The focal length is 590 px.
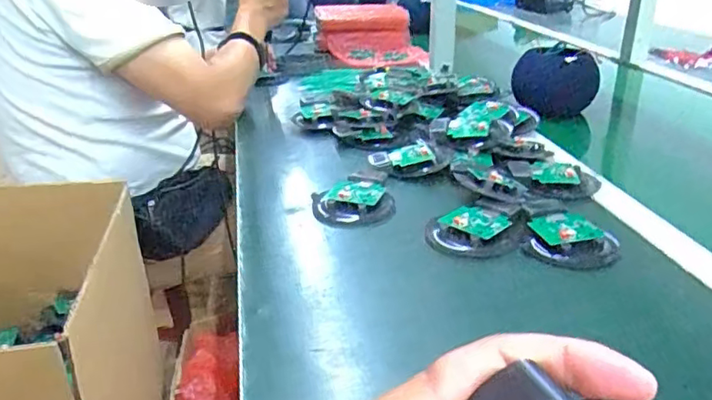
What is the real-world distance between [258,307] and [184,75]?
51.0cm

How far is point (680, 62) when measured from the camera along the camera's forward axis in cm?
119.9

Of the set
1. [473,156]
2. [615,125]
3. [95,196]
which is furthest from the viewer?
[615,125]

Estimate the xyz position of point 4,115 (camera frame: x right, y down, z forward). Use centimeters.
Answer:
(-52.8, -12.7, 88.9)

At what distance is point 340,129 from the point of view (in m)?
0.85

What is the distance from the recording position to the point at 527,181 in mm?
694

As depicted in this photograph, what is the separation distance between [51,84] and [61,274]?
285mm

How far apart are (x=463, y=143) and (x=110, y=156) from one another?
0.57m

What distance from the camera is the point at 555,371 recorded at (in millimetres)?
190

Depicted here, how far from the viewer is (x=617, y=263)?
54.4 cm

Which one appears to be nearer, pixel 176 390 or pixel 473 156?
pixel 473 156

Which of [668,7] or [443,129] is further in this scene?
[668,7]

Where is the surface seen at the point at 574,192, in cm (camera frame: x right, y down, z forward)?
(24.7, -0.8, 67.0)

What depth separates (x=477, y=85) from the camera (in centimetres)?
96.8

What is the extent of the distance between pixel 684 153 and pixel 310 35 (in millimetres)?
876

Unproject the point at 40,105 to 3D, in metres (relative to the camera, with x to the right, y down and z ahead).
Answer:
(-0.473, -0.141, 0.888)

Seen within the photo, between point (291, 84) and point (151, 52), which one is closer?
point (151, 52)

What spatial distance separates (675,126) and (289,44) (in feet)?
3.00

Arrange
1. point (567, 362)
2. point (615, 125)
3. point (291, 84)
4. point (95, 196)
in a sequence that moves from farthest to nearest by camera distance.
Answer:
point (615, 125)
point (291, 84)
point (95, 196)
point (567, 362)

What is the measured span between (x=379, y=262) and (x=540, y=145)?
1.060 feet

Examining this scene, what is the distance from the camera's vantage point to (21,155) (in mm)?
917

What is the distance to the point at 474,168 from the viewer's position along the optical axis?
0.75m

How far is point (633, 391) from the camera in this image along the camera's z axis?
0.598ft
